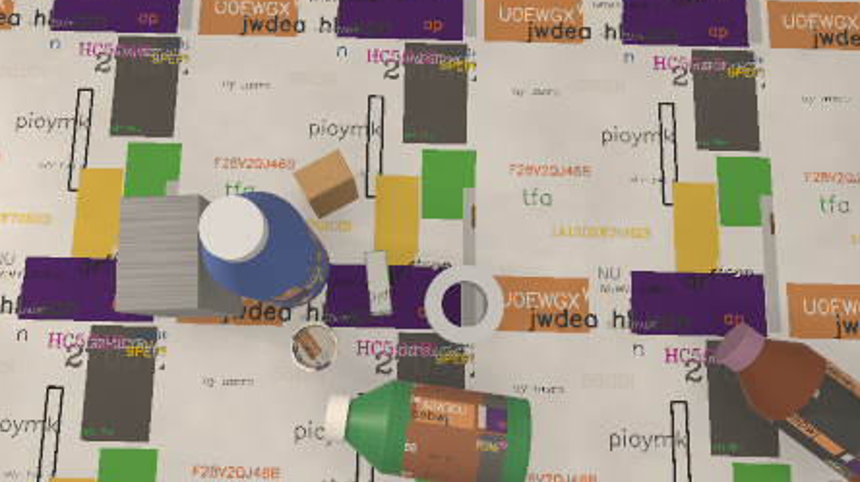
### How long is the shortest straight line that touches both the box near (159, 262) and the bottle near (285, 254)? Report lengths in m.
0.004

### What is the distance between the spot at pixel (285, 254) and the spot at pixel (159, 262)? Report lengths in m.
0.080

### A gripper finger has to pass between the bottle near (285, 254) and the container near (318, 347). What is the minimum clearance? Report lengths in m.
0.015

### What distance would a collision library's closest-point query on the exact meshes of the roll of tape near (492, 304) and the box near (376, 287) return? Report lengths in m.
0.023

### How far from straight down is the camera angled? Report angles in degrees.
8

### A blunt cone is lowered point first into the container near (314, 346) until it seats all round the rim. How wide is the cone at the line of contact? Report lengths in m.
0.030

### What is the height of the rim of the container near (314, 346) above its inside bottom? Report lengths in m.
0.019

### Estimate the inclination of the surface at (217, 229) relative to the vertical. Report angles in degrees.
90

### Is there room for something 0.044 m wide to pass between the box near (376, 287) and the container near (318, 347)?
Nope.

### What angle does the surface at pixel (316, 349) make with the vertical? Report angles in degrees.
90

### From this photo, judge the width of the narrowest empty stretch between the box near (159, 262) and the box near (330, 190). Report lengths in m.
0.050

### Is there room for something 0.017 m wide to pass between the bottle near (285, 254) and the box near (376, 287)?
Yep.

